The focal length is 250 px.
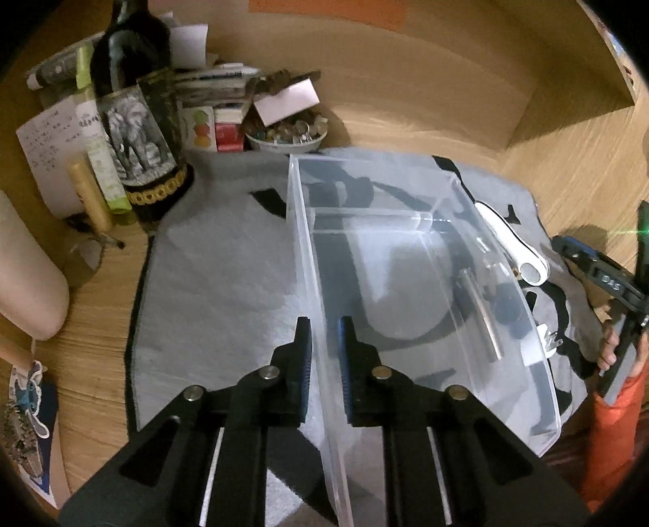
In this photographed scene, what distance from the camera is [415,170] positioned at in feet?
0.671

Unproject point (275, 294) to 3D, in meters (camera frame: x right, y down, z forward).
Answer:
(-0.040, 0.026, 0.196)

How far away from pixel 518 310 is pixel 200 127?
339 mm

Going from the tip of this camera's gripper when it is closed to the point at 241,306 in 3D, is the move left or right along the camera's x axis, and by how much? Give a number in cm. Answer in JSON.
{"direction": "left", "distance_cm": 6.5}

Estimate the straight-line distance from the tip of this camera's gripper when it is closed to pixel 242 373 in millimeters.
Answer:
77

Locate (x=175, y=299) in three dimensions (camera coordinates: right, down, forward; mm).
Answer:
(-124, 31, 177)

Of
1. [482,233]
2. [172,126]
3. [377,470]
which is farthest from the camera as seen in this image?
[482,233]

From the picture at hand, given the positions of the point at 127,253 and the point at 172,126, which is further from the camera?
the point at 127,253

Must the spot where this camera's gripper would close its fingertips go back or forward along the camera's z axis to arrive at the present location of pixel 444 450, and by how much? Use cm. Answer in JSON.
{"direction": "back", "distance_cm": 8.1}

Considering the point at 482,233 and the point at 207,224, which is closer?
the point at 482,233

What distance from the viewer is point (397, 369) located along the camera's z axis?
17.5cm

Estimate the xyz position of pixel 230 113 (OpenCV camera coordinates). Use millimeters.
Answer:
(-99, -156, 213)

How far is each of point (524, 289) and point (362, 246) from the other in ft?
0.758

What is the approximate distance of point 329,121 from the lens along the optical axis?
34.4 cm

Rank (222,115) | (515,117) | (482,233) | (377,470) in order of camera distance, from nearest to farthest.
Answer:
(377,470) → (482,233) → (222,115) → (515,117)

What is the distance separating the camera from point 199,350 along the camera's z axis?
0.159 metres

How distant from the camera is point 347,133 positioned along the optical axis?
14.37 inches

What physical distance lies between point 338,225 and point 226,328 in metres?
0.145

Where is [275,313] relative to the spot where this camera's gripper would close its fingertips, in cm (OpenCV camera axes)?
(-3.8, 0.5, 5.7)

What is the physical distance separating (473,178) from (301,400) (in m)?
0.439

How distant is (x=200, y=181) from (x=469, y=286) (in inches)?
11.65

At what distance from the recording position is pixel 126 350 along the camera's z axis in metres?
0.148

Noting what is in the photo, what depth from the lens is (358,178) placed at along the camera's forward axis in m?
0.209

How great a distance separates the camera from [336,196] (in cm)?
22.3

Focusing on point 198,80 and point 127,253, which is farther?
point 127,253

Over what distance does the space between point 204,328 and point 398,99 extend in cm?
40.4

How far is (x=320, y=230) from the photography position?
9.54 inches
